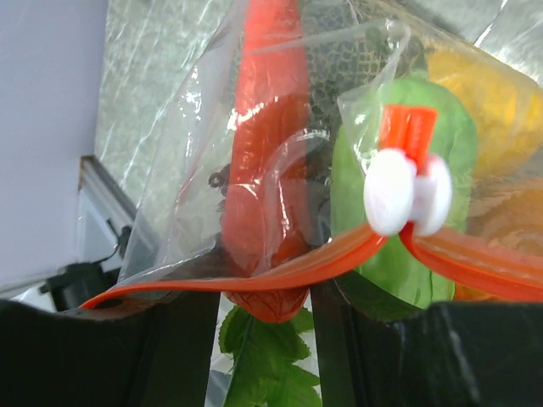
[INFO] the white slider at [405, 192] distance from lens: 98 millimetres
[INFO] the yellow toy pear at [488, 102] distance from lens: 170 millimetres
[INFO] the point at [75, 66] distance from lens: 543 millimetres
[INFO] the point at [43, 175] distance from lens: 624 millimetres
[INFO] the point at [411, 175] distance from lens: 98 millimetres
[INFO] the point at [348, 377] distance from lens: 62 millimetres
